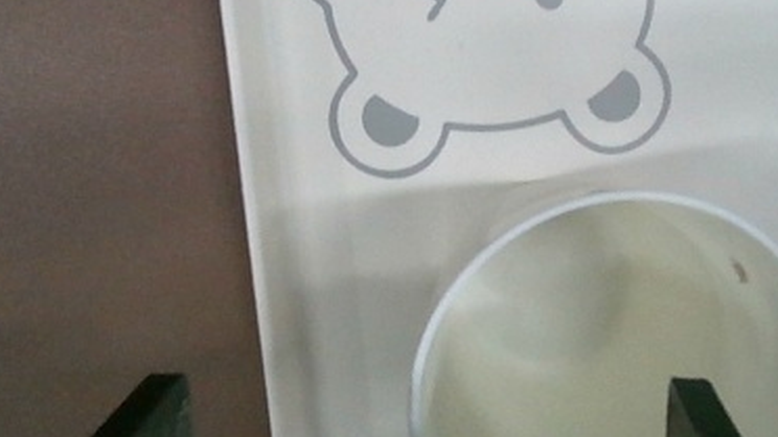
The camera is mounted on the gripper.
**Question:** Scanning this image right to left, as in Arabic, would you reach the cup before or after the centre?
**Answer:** before

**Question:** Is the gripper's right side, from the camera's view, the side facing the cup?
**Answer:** yes

